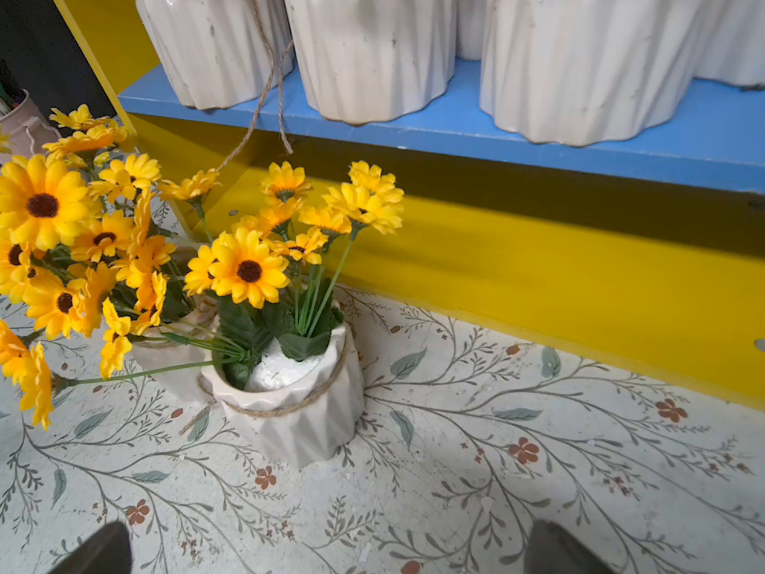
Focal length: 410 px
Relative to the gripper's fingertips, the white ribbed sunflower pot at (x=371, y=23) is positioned 1.5 cm right, 11.7 cm up and 16.7 cm forward.
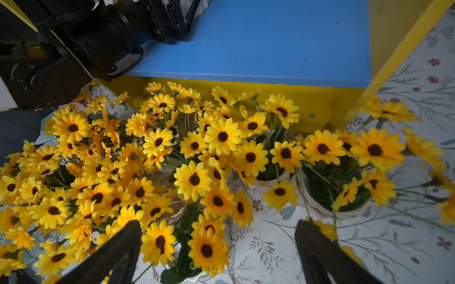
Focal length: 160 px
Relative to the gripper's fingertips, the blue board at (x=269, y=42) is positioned 6.9 cm right, 10.3 cm up and 20.6 cm forward.
